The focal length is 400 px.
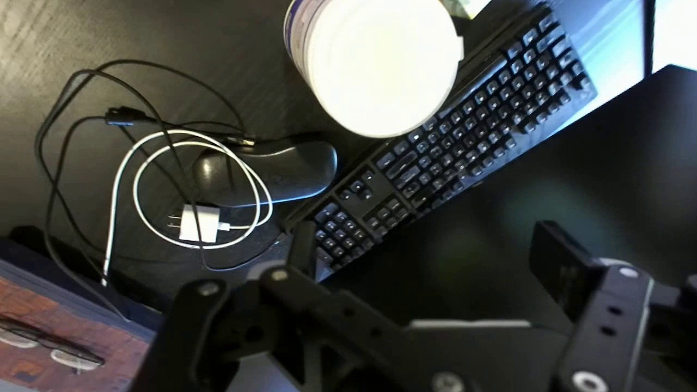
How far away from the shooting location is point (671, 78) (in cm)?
46.0

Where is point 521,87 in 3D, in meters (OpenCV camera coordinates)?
(0.220, -0.140, 0.514)

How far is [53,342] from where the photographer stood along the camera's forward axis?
490 mm

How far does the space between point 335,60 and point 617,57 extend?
0.50 m

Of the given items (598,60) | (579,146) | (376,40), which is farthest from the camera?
(598,60)

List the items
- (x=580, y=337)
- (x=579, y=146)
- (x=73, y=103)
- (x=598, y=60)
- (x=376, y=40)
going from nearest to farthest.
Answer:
(x=580, y=337)
(x=376, y=40)
(x=73, y=103)
(x=579, y=146)
(x=598, y=60)

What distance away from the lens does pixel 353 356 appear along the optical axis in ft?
0.27

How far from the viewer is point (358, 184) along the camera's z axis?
523 millimetres

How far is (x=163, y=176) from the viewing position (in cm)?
48.6

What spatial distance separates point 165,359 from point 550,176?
1.620 ft

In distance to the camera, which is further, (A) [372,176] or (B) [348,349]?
(A) [372,176]

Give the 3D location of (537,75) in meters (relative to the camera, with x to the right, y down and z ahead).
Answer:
(0.237, -0.155, 0.509)

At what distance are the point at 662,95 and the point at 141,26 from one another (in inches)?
22.60

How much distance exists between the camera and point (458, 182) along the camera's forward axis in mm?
545

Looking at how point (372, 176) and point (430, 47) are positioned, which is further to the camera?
point (372, 176)

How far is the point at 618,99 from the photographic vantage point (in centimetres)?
49.0

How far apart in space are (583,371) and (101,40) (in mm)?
486

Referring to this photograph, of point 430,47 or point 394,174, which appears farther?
point 394,174

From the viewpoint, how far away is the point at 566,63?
0.51 metres

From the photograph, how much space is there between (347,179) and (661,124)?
0.36m

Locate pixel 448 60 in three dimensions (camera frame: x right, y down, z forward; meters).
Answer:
(0.069, -0.098, 0.285)

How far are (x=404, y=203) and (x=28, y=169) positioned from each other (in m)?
0.45

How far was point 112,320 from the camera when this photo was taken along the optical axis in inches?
19.68
